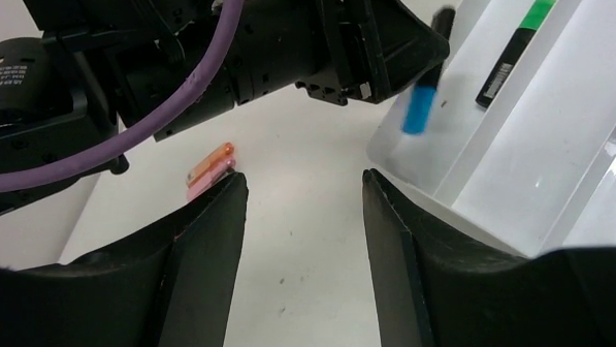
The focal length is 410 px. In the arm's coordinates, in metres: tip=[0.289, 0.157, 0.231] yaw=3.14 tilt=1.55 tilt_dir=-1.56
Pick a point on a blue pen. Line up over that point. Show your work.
Blue pen: pixel (423, 94)
Where the gripper would land: (489, 301)
Offset right in the picture ≈ 0.007 m (measured parallel to the ground, though from here the point appears left of the landing spot)
Offset up in the picture ≈ 0.138 m
Picture right, in the arm's axes = (cos(yaw), sin(yaw)) = (cos(3.14), sin(3.14)) = (-1.000, 0.002)
Picture up, in the arm's axes = (-sin(yaw), cos(yaw)) = (-0.002, -1.000)
Move = offset right × picture right + offset up × picture up = 0.007 × (-1.000, 0.002) + 0.138 × (-0.002, -1.000) = (-0.007, -0.138) m
Target = tip + move = (0.289, 0.157) + (-0.007, -0.138) = (0.282, 0.019) m
Distance to move = √((-0.007)² + (-0.138)²) = 0.138 m
Lined up before the move (within 0.02 m)? 0.138 ≥ 0.02, so no
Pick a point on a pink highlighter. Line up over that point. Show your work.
Pink highlighter: pixel (224, 166)
Where the gripper would land: (489, 301)
Offset right in the picture ≈ -0.281 m
Offset up in the picture ≈ 0.209 m
Picture right, in the arm's axes = (cos(yaw), sin(yaw)) = (cos(3.14), sin(3.14)) = (-1.000, 0.002)
Picture up, in the arm's axes = (-sin(yaw), cos(yaw)) = (-0.002, -1.000)
Move = offset right × picture right + offset up × picture up = -0.281 × (-1.000, 0.002) + 0.209 × (-0.002, -1.000) = (0.281, -0.210) m
Target = tip + move = (0.289, 0.157) + (0.281, -0.210) = (0.570, -0.053) m
Distance to move = √(0.281² + (-0.210)²) = 0.351 m
Lined up before the move (within 0.02 m)? 0.351 ≥ 0.02, so no
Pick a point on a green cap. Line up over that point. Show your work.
Green cap: pixel (542, 6)
Where the gripper would land: (489, 301)
Offset right in the picture ≈ 0.110 m
Offset up in the picture ≈ 0.208 m
Picture right, in the arm's axes = (cos(yaw), sin(yaw)) = (cos(3.14), sin(3.14)) = (-1.000, 0.002)
Picture up, in the arm's axes = (-sin(yaw), cos(yaw)) = (-0.002, -1.000)
Move = offset right × picture right + offset up × picture up = 0.110 × (-1.000, 0.002) + 0.208 × (-0.002, -1.000) = (-0.110, -0.208) m
Target = tip + move = (0.289, 0.157) + (-0.110, -0.208) = (0.179, -0.051) m
Distance to move = √((-0.110)² + (-0.208)²) = 0.235 m
Lined up before the move (within 0.02 m)? 0.235 ≥ 0.02, so no
